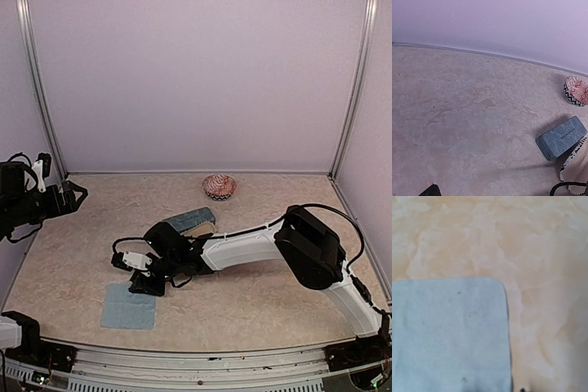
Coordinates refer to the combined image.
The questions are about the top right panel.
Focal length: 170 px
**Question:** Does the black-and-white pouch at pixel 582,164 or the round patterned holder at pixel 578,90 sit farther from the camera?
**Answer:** The round patterned holder.

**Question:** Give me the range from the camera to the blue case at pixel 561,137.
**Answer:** Approximately 41.4cm.

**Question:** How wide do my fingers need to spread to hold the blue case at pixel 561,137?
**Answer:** Approximately 6.6cm.

